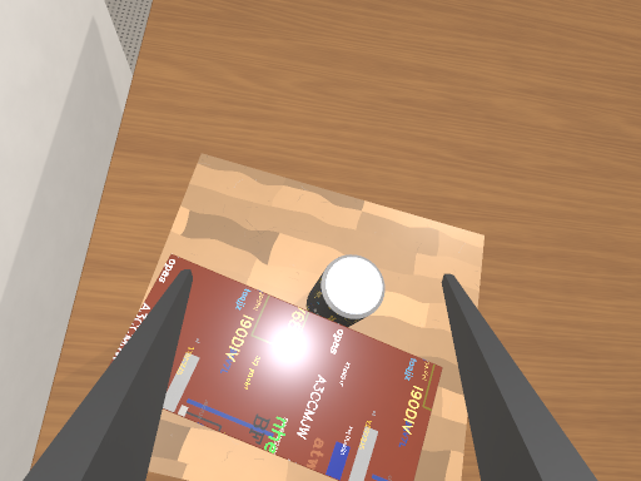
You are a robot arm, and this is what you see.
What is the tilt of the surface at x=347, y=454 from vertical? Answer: 90 degrees
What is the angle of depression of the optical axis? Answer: 69 degrees
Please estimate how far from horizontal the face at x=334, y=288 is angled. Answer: 0 degrees
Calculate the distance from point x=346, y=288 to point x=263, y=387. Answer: 0.13 m
